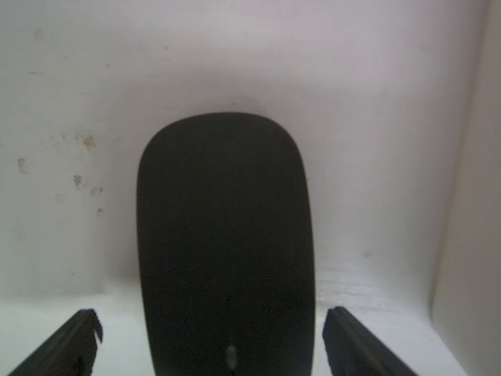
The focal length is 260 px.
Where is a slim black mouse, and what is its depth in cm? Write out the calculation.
Pixel: (200, 309)
Edges: (139, 266), (312, 258)
Size in pixels = √((312 − 139)² + (266 − 258)²) = 173 px
Real size ≈ 5.7 cm
Distance = focal length × real size / size in pixels = 260 × 5.7 / 173 = 8.6 cm
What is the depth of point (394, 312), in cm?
10.6
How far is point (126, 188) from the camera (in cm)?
10.1
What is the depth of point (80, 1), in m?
0.090
